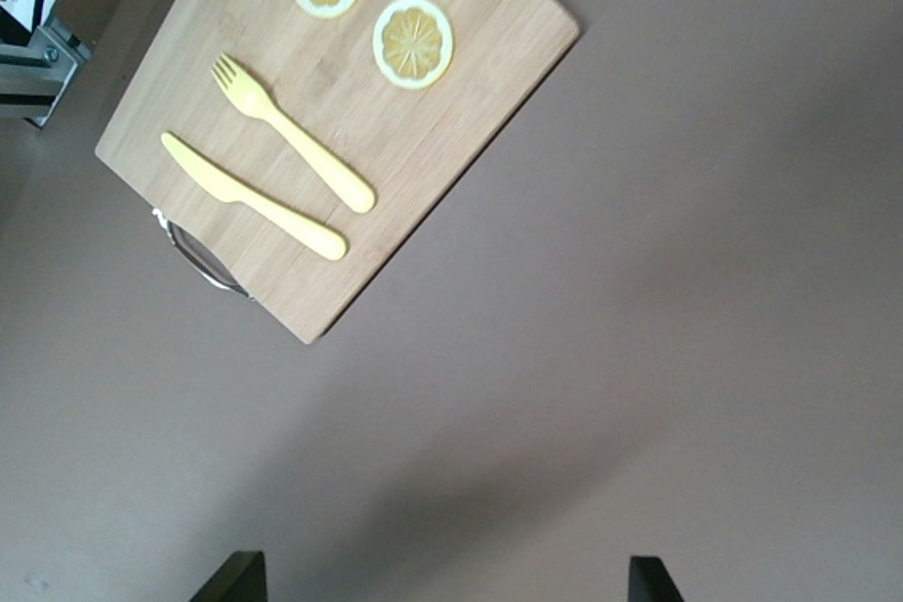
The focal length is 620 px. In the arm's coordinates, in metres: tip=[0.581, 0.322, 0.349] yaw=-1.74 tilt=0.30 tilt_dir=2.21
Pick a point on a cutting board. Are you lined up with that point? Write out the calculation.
Cutting board: at (410, 140)
Where the gripper would land: (565, 278)
Error right in the image ~ -0.115 m
Error up in the image ~ 0.105 m
Image right, in the arm's axes = (cos(yaw), sin(yaw)) = (cos(-1.74), sin(-1.74)) = (-0.168, -0.986)
Image up, in the arm's axes = (-sin(yaw), cos(yaw)) = (0.986, -0.168)
Move = error right * image right + error up * image up = -0.115 * (-0.168, -0.986) + 0.105 * (0.986, -0.168) = (0.123, 0.096) m
Target = tip + move = (0.581, 0.322) + (0.123, 0.096) = (0.704, 0.418) m
Distance to move = sqrt(0.123**2 + 0.096**2) = 0.156 m
Lined up (within 0.02 m)? 0.156 >= 0.02, so no
